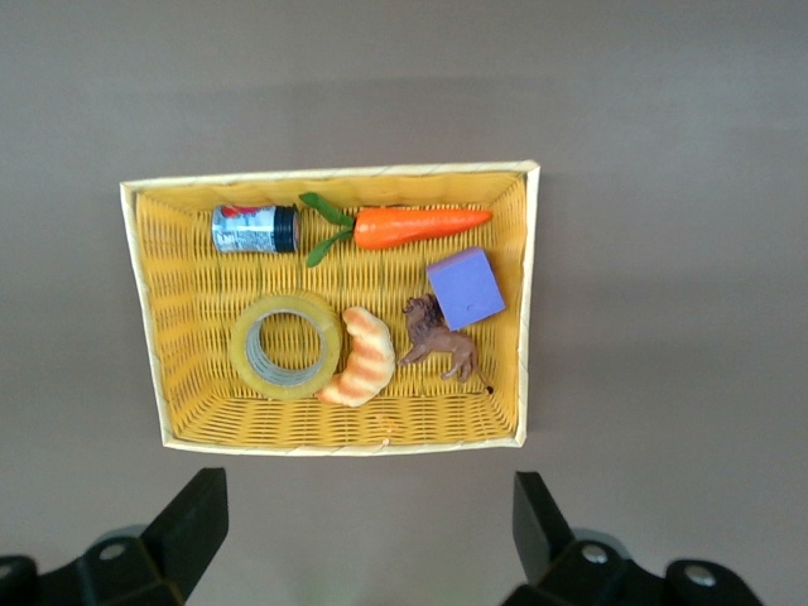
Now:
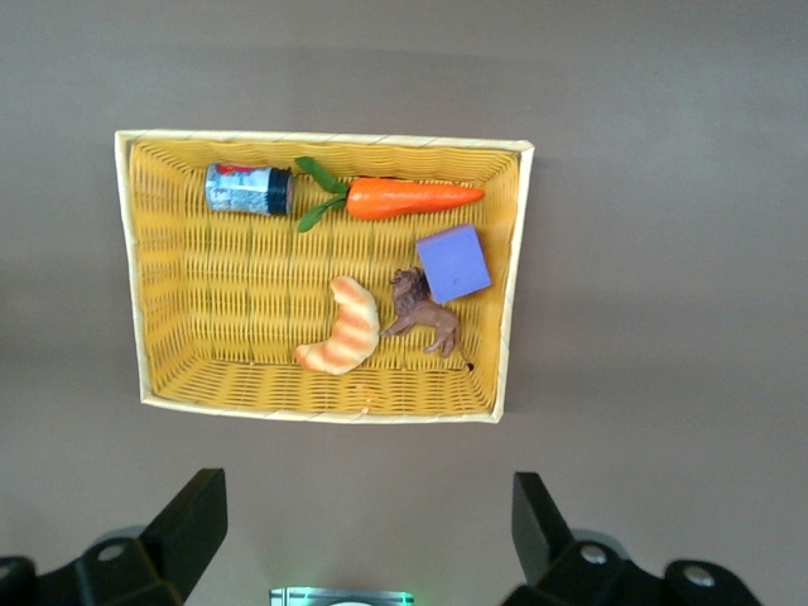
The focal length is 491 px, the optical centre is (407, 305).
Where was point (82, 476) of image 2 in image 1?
[110, 520]
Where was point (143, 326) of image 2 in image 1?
[160, 371]
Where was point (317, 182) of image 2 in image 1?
[323, 216]
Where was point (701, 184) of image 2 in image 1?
[715, 189]
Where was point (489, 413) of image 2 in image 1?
[512, 437]
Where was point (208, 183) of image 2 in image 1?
[215, 227]
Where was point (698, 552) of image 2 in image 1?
[740, 564]
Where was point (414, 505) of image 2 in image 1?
[442, 531]
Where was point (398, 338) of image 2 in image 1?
[414, 366]
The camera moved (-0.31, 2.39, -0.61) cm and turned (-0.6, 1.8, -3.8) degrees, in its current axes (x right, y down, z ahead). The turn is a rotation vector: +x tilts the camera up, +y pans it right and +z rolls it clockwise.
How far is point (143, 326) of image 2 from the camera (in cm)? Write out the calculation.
Match in image 1: (160, 371)
Lens distortion: small
With the camera's turn undone = (160, 371) rotated by (0.6, -1.8, 3.8) degrees = (137, 350)
Parallax in y = 350 - 326 = 24 px
Pixels from centre = 350 - 305 = 45 px
Depth = (focal length · move down - pixels from centre · move ahead) / parallax = (491 · 2.39 - 45 · (-0.61)) / 24 = (1173.49 - (-27.45)) / 24 = 1200.94 / 24 = 50.0 cm
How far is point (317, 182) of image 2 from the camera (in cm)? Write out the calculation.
Match in image 1: (323, 216)
Lens distortion: small
With the camera's turn undone = (323, 216) rotated by (0.6, -1.8, 3.8) degrees = (313, 204)
Parallax in y = 204 - 182 = 22 px
Pixels from centre = 204 - 305 = -101 px
Depth = (focal length · move down - pixels from centre · move ahead) / parallax = (491 · 2.39 - (-101) · (-0.61)) / 22 = (1173.49 - 61.61) / 22 = 1111.88 / 22 = 50.5 cm
